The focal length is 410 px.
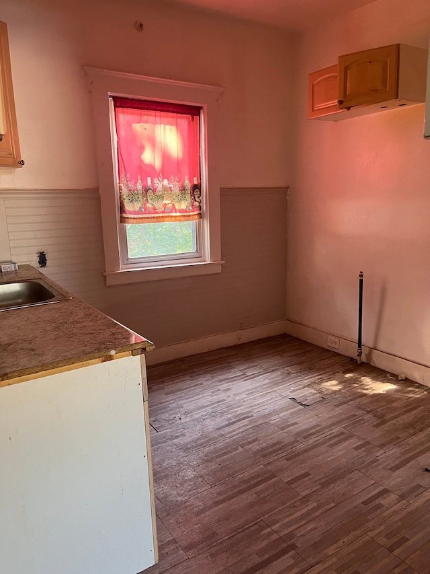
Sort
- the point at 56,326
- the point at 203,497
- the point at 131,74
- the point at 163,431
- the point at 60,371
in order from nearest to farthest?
1. the point at 60,371
2. the point at 56,326
3. the point at 203,497
4. the point at 163,431
5. the point at 131,74

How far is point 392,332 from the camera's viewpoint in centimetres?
334

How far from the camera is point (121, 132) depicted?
10.5 feet

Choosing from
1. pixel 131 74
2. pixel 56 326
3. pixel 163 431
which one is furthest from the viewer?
pixel 131 74

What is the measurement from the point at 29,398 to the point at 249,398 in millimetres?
1995

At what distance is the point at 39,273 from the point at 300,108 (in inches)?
111

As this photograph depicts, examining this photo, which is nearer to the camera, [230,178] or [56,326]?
[56,326]

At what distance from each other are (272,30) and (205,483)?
3.73 metres

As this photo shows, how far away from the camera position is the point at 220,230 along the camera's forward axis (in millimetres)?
3787

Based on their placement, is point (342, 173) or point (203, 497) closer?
point (203, 497)

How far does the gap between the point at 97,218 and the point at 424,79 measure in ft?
8.14

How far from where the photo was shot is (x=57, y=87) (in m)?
2.90

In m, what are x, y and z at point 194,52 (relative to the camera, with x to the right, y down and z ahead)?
(-0.17, -1.92, 3.40)

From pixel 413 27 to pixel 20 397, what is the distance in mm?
3358

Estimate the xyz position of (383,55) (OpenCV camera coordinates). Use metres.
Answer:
(1.08, -1.48, 2.65)

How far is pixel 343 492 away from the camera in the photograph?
80.1 inches

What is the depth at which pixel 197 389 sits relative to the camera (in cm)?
315

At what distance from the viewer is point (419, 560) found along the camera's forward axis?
5.41ft

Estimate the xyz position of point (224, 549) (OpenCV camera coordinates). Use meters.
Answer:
(0.04, 1.09, 1.73)

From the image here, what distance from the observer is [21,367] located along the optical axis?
121cm

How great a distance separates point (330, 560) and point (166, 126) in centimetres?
308

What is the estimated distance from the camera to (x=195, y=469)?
224cm

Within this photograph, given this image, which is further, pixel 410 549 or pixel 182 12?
pixel 182 12
